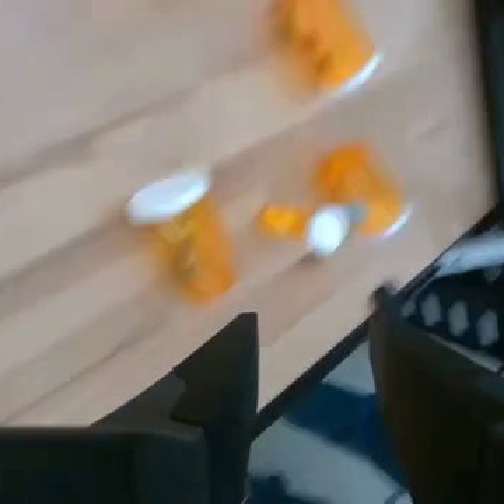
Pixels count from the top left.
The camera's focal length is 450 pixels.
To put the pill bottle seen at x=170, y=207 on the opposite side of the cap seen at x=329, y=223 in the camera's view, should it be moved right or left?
right

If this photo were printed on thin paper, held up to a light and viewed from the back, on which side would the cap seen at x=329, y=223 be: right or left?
left

